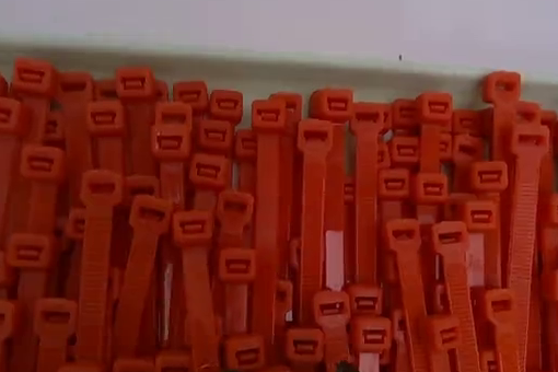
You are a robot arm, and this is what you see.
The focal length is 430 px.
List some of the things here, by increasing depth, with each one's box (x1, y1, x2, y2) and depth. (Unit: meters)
red cable tie: [113, 195, 172, 357], 0.105 m
red cable tie: [86, 100, 126, 175], 0.108 m
red cable tie: [189, 153, 231, 213], 0.110 m
red cable tie: [115, 67, 158, 175], 0.110 m
red cable tie: [57, 72, 94, 207], 0.111 m
red cable tie: [298, 119, 334, 325], 0.114 m
red cable tie: [310, 89, 353, 290], 0.114 m
red cable tie: [251, 100, 287, 356], 0.115 m
red cable tie: [350, 103, 384, 284], 0.119 m
red cable tie: [483, 71, 521, 161], 0.123 m

